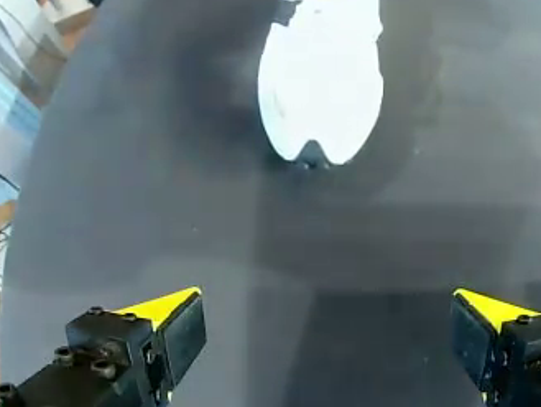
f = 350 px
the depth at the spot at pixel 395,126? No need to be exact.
11 in.
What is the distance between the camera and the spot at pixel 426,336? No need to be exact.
9 in.
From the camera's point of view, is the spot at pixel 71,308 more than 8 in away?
Yes.
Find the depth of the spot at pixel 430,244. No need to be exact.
10 in.
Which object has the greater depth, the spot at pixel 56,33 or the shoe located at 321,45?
The spot at pixel 56,33.
